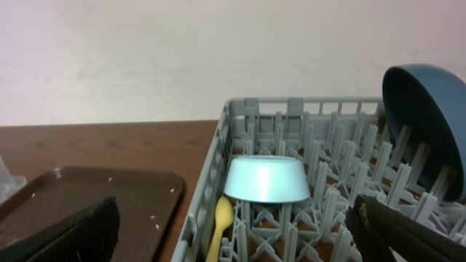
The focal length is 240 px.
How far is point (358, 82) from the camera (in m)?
0.580
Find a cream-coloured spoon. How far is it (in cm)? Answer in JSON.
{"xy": [223, 208], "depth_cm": 33.5}
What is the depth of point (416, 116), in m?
0.381
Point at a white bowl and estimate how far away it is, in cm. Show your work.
Pixel: (266, 178)
Edges: (226, 179), (305, 179)
Size in pixels = 305 - 226 = 79 px
True size ≈ 10.1 cm
Distance from the camera = focal length × true size / size in pixels = 240 × 10.1 / 79 = 30.7 cm
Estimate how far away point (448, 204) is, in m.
0.322
